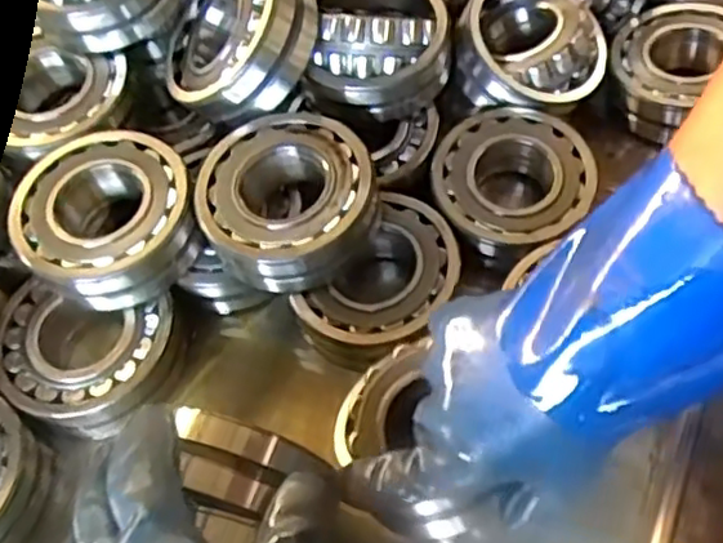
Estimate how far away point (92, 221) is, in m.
0.507
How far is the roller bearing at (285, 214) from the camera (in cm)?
53.5
